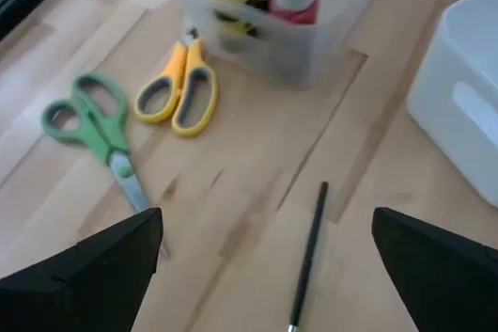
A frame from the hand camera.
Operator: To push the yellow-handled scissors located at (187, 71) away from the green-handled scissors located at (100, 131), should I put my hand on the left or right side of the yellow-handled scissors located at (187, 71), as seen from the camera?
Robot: left
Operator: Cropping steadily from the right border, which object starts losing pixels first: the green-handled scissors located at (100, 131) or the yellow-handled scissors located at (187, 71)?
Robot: the yellow-handled scissors
